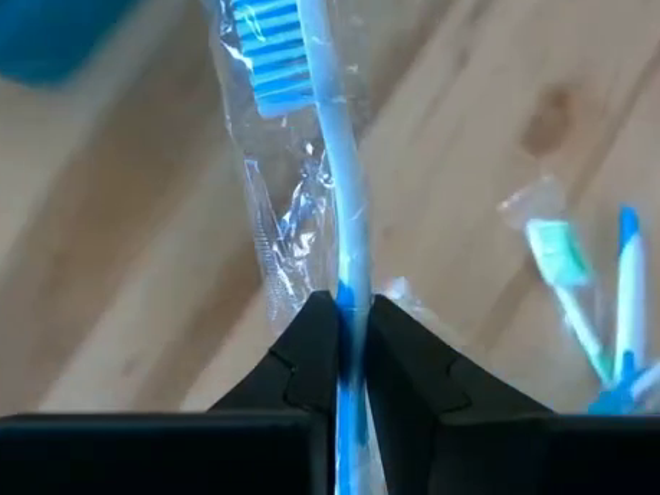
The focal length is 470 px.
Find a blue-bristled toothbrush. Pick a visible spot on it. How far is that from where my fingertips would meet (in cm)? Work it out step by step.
Where the fingertips would meet: pixel (346, 321), depth ≈ 11.0 cm
Blue-bristled toothbrush: pixel (631, 258), depth ≈ 19.9 cm
Forward = object depth − fingertip depth = 19.9 − 11.0 = 8.9 cm
Right of the fingertips ≈ 13.2 cm
Down from the fingertips ≈ -1.1 cm
Straight-line distance = √(forward² + right² + down²) = √(8.9² + 13.2² + (-1.1)²) = 16.0 cm
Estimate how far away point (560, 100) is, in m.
0.202
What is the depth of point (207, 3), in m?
0.178
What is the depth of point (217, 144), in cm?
18.0
